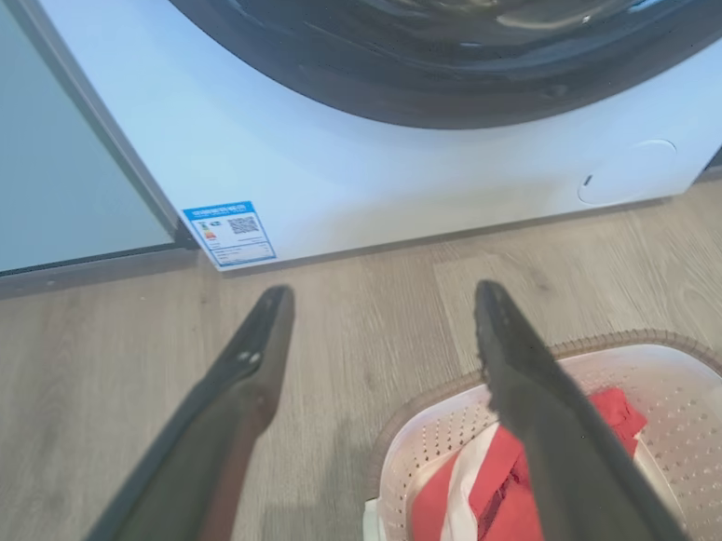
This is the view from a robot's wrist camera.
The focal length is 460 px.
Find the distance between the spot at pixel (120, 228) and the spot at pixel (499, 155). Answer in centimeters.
Around 38.8 centimeters.

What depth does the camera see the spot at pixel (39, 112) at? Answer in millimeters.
Around 344 millimeters.

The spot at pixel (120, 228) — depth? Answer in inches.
Around 18.9 inches.

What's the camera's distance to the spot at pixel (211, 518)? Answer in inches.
Around 2.6 inches.

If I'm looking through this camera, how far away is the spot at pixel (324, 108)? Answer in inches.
Around 14.0 inches.

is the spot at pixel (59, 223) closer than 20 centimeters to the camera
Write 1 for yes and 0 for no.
0

